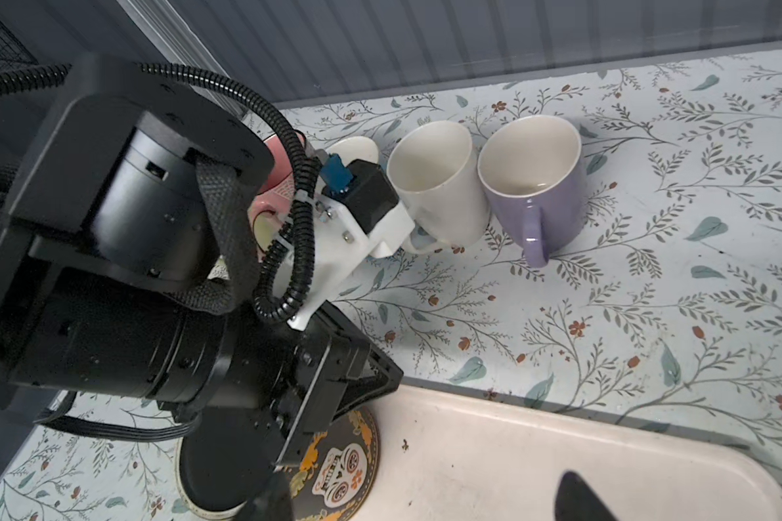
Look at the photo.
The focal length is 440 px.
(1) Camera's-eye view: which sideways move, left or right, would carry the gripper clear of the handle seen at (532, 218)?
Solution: left
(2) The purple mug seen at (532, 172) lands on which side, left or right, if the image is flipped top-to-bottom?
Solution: right
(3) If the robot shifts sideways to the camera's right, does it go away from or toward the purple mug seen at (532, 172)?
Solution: toward
